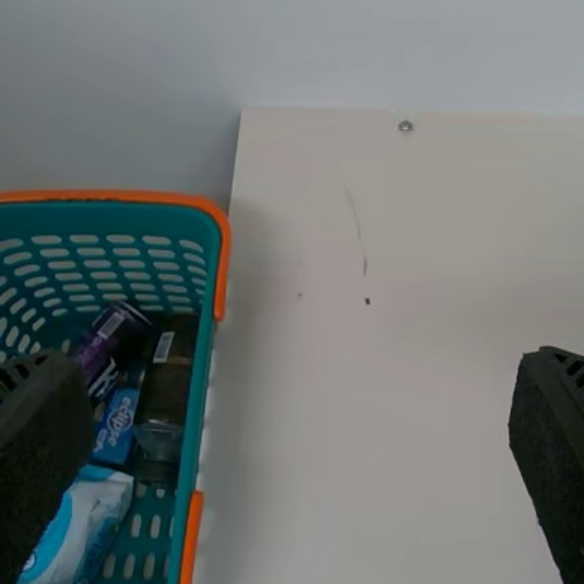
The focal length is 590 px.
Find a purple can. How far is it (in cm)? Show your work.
Position in the image: (120, 331)
Edges: (85, 334), (128, 367)
Size in pixels = √((128 - 85)² + (367 - 334)²) = 54 px
Actual size ≈ 5.3 cm
Depth = focal length × actual size / size in pixels = 590 × 5.3 / 54 = 57.9 cm
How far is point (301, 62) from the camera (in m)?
0.555
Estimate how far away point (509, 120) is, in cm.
60.5
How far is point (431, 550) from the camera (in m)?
0.413
